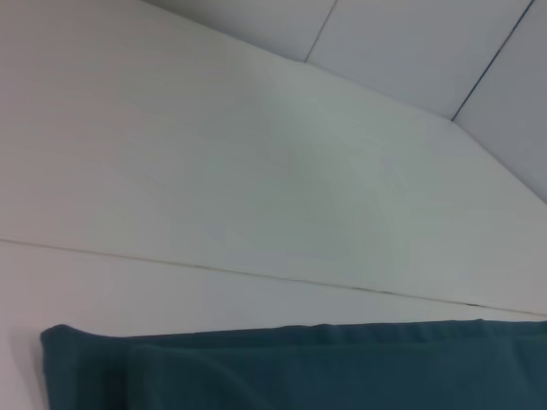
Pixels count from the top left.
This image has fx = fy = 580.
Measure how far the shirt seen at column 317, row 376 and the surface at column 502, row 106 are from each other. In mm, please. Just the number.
946

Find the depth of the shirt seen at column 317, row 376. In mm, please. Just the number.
361

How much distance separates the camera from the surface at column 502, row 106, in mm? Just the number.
1152

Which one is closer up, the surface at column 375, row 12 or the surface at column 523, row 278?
surface at column 523, row 278

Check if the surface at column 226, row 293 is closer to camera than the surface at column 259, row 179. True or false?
True.

